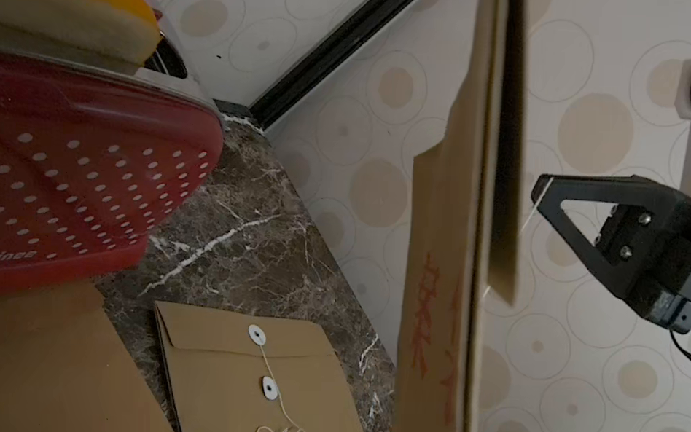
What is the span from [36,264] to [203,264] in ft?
0.633

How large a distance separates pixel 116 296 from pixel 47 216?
14.0 centimetres

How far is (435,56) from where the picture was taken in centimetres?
78.6

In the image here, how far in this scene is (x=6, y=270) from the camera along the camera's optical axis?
0.389m

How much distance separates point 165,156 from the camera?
375mm

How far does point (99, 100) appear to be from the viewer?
0.314 m

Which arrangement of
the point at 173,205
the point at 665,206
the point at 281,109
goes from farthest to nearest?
the point at 281,109
the point at 173,205
the point at 665,206

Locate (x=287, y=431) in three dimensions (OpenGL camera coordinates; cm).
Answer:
(-6.0, -21.8, -52.5)

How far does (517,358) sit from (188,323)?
49.8 centimetres

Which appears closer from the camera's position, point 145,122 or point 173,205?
point 145,122

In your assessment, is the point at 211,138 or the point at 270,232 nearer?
the point at 211,138

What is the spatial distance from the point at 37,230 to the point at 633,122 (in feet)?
2.221

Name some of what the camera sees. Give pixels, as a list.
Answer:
- bag (441, 384)

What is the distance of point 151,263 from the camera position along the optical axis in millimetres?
531

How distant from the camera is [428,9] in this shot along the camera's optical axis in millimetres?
789

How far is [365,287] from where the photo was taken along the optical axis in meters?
0.861

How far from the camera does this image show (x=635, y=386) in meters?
0.652

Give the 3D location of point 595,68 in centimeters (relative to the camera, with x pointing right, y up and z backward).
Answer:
(35.8, 19.8, -67.4)
